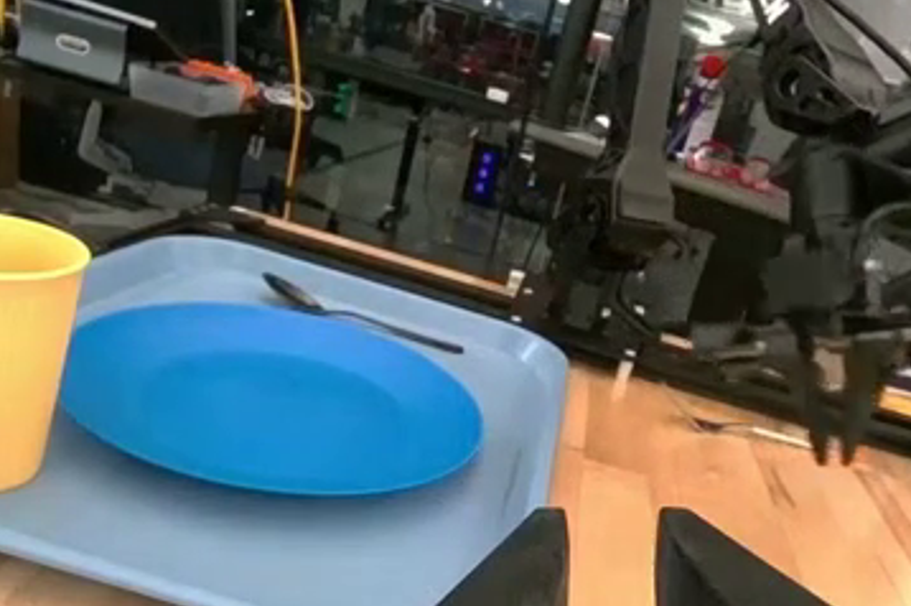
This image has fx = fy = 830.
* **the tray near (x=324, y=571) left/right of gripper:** Left.
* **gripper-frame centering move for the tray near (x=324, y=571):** Left 0.109 m; down 0.153 m.
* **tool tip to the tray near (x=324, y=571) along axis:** 0.241 m.
